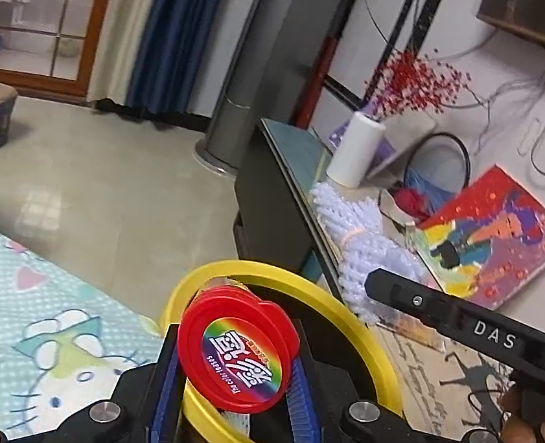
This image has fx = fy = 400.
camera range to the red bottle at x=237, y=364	9.6 cm
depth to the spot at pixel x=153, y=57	178.9 cm
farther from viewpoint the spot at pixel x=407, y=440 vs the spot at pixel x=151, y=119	The spot at pixel x=151, y=119
